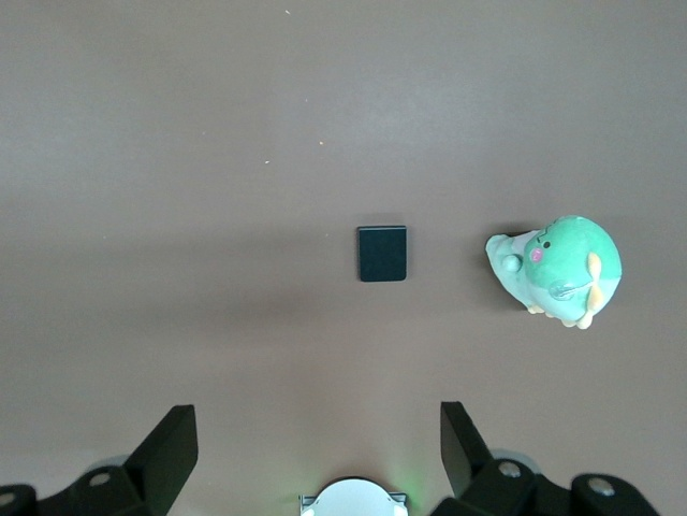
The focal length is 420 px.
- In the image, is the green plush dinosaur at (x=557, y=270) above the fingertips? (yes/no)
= yes
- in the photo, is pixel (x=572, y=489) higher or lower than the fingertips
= lower
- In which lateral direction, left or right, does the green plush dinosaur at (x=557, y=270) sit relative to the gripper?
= right
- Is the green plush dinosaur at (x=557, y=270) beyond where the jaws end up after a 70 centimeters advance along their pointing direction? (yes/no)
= no
